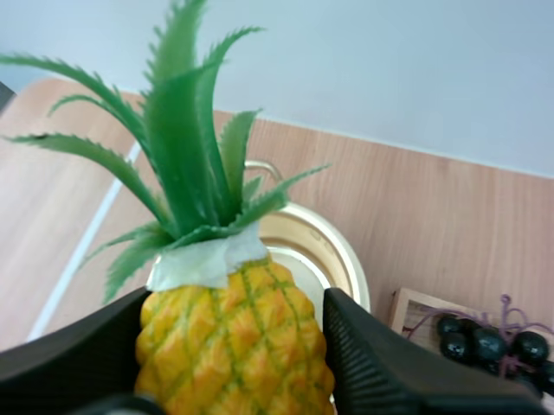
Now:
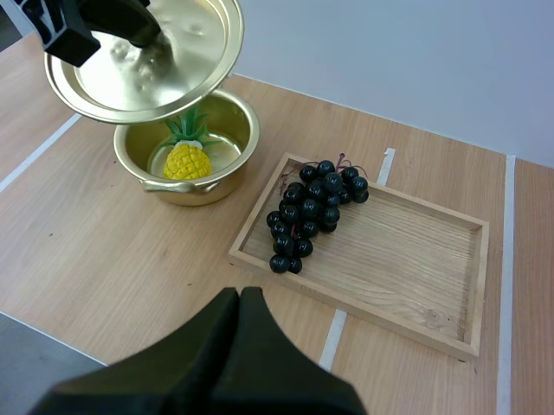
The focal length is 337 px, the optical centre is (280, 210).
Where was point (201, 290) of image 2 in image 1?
out of view
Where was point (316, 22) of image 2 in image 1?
[437, 61]
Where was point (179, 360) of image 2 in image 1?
on the gripper
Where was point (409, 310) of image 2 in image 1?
out of view
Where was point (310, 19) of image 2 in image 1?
[426, 56]
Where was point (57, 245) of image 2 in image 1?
out of view
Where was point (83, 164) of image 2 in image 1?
hidden
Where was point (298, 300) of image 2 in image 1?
out of view
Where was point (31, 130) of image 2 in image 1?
[40, 265]
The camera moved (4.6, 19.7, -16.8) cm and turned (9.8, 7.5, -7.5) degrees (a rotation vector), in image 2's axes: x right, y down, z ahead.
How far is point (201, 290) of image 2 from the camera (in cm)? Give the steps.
Match in image 1: out of view, so can't triangulate
Depth by eye ≈ 36.0 cm
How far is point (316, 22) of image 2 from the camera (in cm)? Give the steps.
Match in image 1: (437, 61)
Lens distortion: small
Without the rotation = (437, 61) rotated by (-9.8, -7.5, 7.5) degrees = (392, 148)
Disparity in y = 148 - 22 = 126 px
Pixels from centre = 148 - 210 = -62 px
Depth = (focal length · move down - pixels from centre · move ahead) / disparity = (337 · 19.7 - (-62) · (-16.8)) / 126 = (6638.9 - 1041.6) / 126 = 5597.3 / 126 = 44.4 cm
